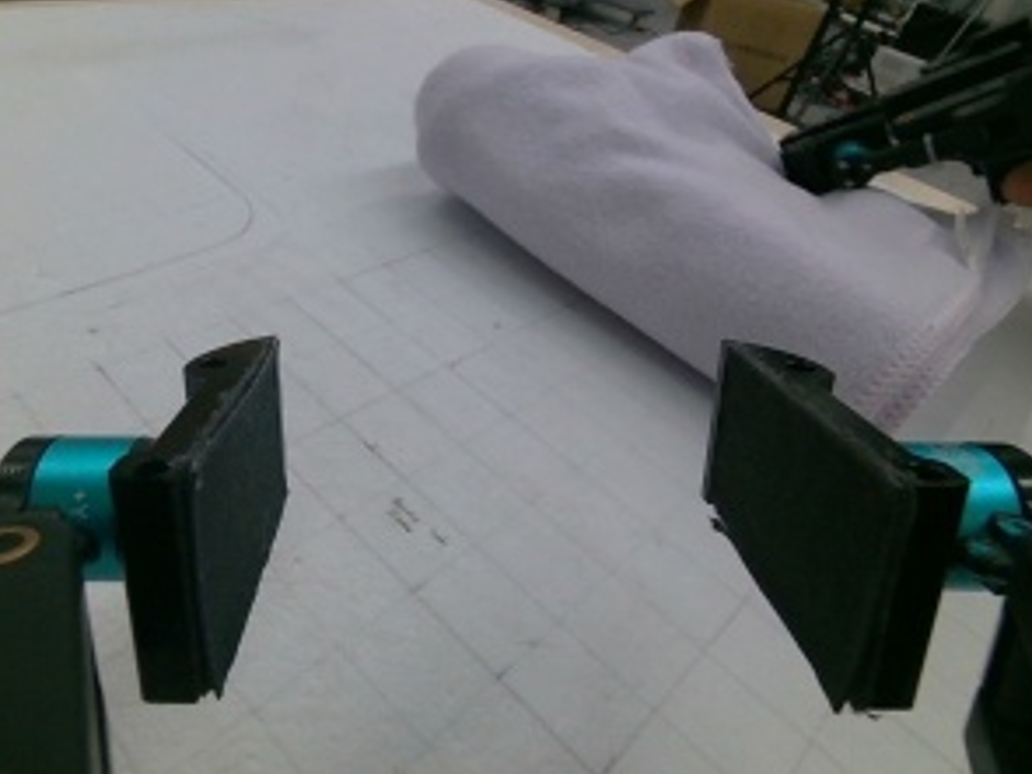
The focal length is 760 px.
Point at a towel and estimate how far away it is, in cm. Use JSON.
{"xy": [659, 201], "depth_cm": 22.6}
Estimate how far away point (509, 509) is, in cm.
17.9
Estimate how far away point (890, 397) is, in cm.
19.4
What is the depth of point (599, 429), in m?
0.209
